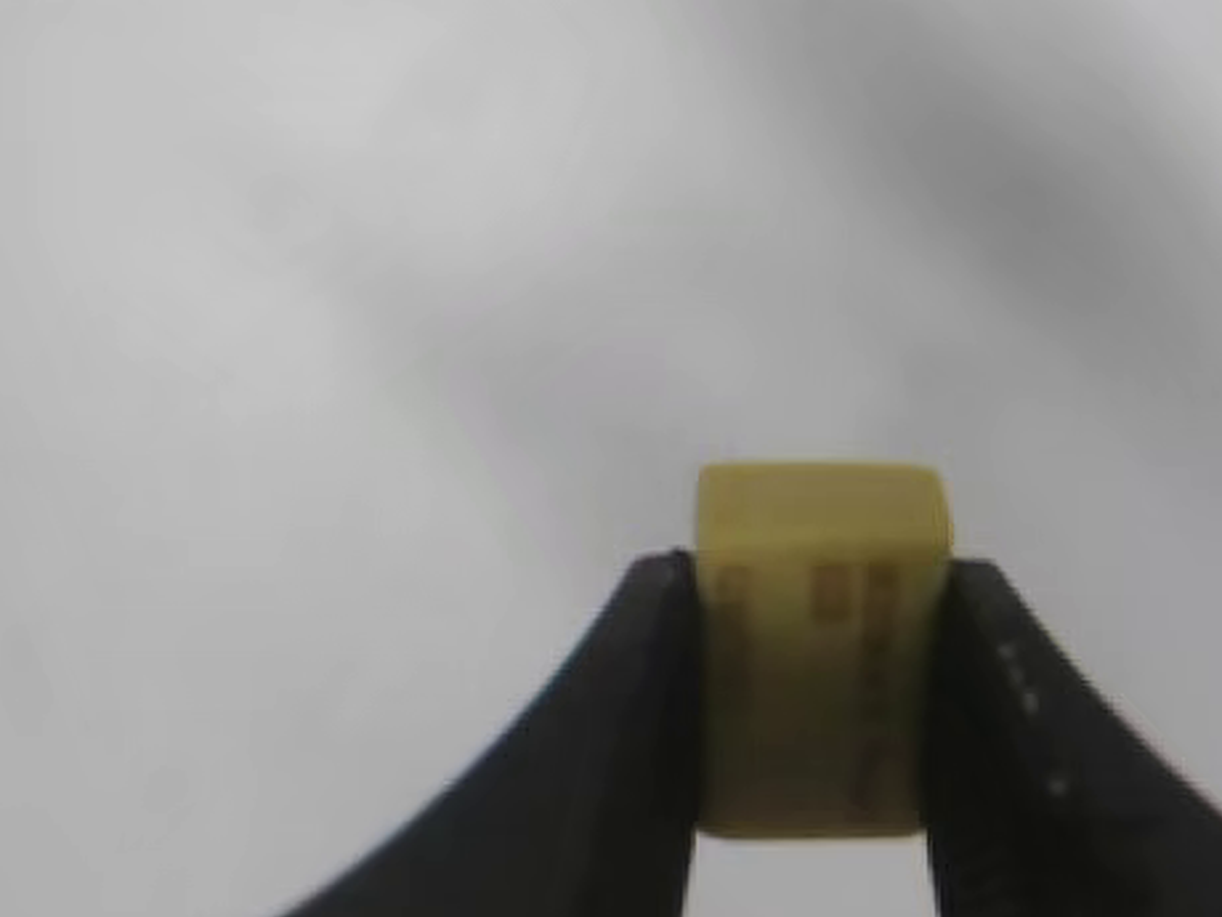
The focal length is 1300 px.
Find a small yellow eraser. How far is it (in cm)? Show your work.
Location: (816, 516)
Endpoints: (823, 461), (823, 838)
Apparent size = 838 - 461 = 377 px
True size ≈ 3.3 cm
Distance from the camera = focal length * true size / apparent size = 1300 * 3.3 / 377 = 11.4 cm
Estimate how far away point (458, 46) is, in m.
0.188
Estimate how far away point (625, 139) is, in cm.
19.3
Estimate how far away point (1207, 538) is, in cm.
21.4
